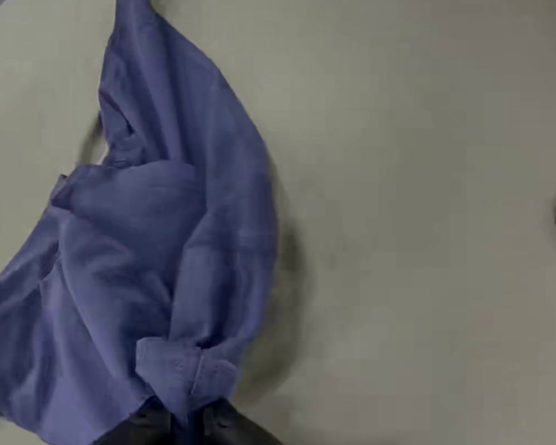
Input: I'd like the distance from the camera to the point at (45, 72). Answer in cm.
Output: 29.3cm.
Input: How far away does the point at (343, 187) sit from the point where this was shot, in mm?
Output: 186mm.
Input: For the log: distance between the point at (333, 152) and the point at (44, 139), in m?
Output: 0.265m.
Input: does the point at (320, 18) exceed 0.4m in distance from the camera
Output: No.
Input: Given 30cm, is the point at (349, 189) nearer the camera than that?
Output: Yes.
